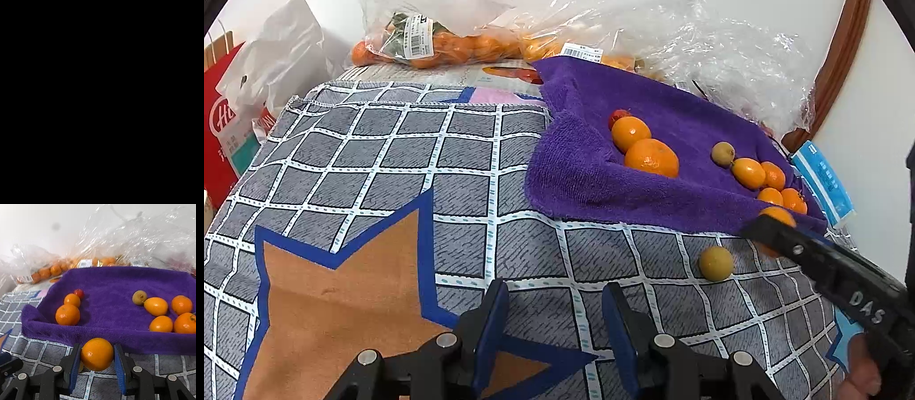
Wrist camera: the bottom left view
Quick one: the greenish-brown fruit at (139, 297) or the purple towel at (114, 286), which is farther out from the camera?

The purple towel is deeper.

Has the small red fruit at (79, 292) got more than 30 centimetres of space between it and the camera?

Nope

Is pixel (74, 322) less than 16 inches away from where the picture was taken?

Yep

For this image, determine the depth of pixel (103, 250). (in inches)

13.7 inches, roughly.

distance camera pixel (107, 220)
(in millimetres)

294 millimetres.

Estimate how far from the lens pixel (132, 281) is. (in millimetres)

The camera is 282 millimetres from pixel (132, 281).

